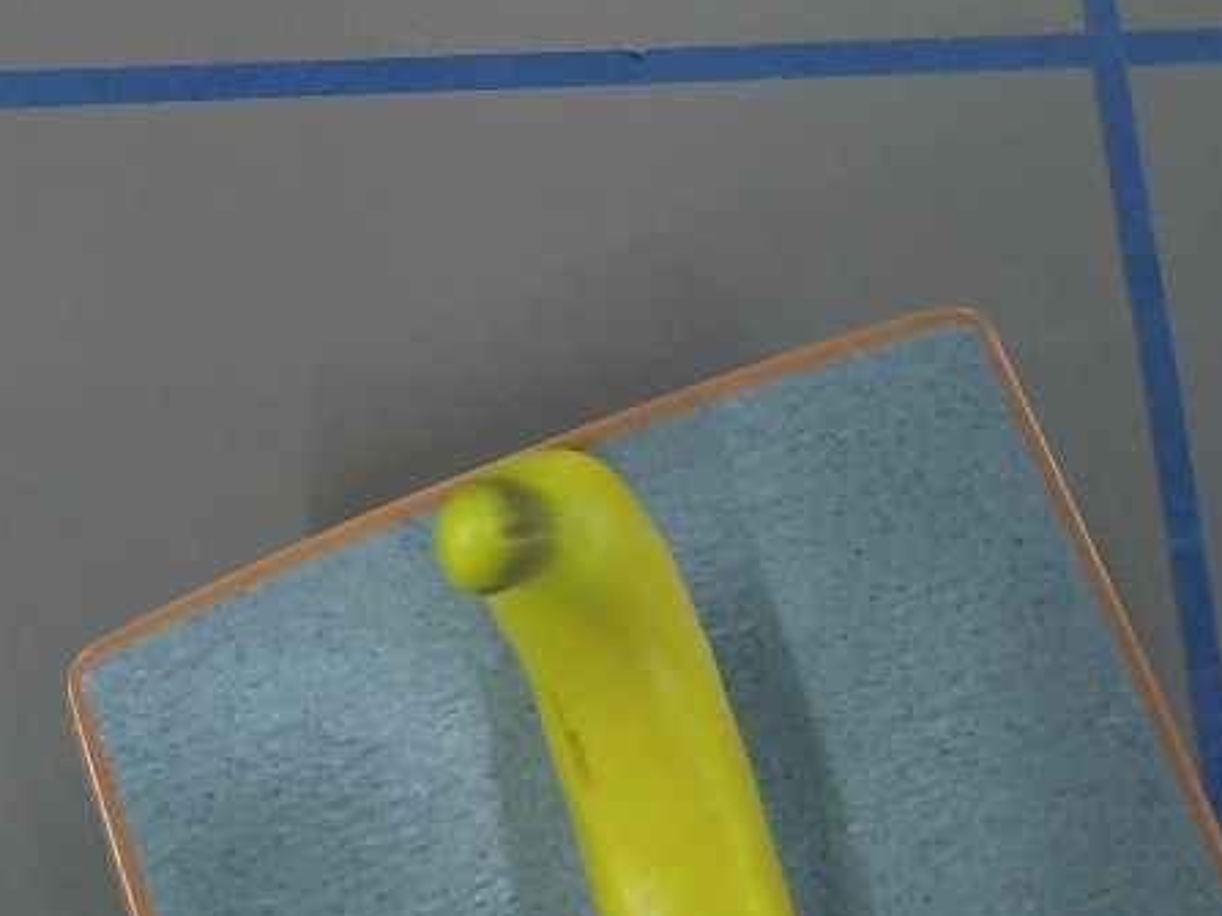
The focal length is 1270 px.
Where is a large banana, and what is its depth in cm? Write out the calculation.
Position in the image: (569, 561)
Opposite edges: (558, 771), (725, 701)
Apparent size = sqrt((725 - 558)^2 + (771 - 701)^2) = 181 px
True size ≈ 3.5 cm
Depth = focal length * true size / apparent size = 1270 * 3.5 / 181 = 24.6 cm
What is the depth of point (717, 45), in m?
0.35
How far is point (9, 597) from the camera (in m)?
0.31
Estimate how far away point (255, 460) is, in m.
0.32
